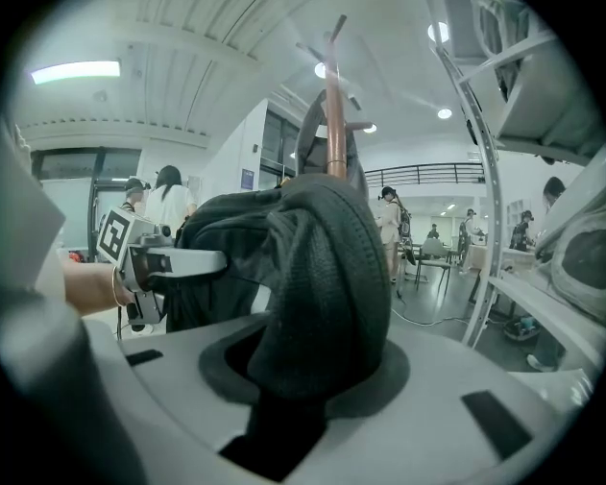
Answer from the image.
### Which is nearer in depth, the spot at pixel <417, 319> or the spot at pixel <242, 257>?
It's the spot at pixel <242, 257>.

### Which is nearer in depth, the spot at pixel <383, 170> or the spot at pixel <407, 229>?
It's the spot at pixel <407, 229>.

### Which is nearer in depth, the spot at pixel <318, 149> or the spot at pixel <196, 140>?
It's the spot at pixel <318, 149>.

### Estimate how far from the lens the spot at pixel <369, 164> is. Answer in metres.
Maybe 5.15 m.

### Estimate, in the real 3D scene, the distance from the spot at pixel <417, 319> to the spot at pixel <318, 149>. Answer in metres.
Roughly 1.69 m.

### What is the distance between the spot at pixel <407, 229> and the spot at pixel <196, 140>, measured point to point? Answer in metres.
roughly 3.77 m

